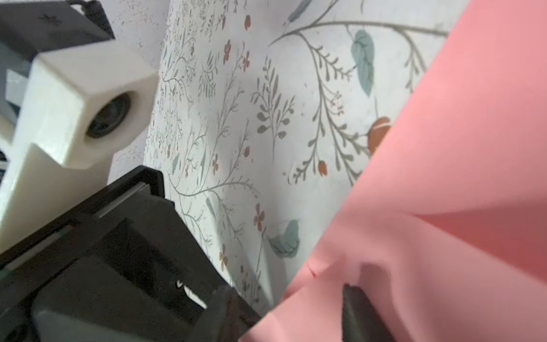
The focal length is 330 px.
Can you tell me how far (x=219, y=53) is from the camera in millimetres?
256

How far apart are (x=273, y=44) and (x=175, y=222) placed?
0.097 meters

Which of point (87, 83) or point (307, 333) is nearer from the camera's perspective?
point (87, 83)

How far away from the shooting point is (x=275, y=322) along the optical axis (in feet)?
0.417

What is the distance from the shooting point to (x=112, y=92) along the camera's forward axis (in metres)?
0.097

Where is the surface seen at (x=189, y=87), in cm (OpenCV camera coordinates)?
(-8.9, -8.5, 34.4)

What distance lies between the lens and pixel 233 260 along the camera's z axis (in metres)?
0.196

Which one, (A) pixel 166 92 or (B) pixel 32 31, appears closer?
(B) pixel 32 31

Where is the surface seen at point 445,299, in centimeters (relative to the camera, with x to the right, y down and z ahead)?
(3.8, 2.6, 7.4)

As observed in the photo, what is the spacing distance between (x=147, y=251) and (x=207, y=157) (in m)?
0.121

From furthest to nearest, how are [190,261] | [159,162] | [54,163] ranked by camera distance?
[159,162] → [190,261] → [54,163]

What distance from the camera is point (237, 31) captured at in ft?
0.726

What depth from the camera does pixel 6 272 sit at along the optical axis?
0.404 feet

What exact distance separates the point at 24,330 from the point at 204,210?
139mm

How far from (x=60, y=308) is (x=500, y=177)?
0.435ft

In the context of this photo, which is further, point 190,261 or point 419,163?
point 190,261

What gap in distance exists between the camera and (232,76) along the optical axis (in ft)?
0.726

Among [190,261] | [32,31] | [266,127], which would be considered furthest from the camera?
[266,127]

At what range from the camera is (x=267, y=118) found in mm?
168

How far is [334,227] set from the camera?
10.7 centimetres

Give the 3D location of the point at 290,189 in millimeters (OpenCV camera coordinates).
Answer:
(8, 7, 143)

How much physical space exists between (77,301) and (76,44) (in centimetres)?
7.9

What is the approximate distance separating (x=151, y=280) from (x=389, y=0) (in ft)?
0.476
